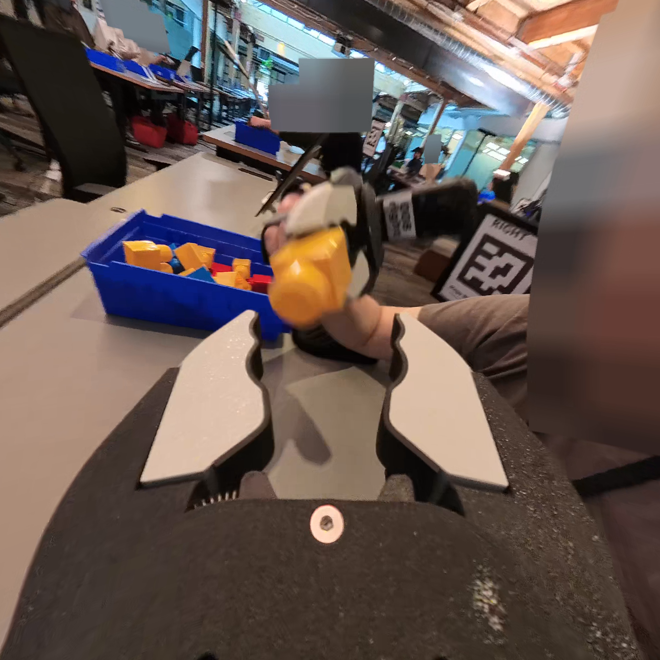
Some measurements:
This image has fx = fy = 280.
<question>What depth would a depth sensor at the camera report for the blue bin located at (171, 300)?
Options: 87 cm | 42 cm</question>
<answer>42 cm</answer>
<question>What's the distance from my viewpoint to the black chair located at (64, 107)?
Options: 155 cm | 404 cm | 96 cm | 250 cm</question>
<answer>96 cm</answer>
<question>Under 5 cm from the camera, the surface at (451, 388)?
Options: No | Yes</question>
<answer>No</answer>
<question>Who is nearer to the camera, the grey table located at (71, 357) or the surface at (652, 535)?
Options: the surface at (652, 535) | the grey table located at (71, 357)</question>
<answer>the surface at (652, 535)</answer>
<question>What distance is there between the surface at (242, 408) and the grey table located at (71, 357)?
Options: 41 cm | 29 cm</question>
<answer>41 cm</answer>
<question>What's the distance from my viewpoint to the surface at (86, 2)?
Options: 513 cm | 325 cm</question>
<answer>325 cm</answer>
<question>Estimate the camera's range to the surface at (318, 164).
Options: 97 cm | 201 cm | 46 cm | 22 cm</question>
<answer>201 cm</answer>
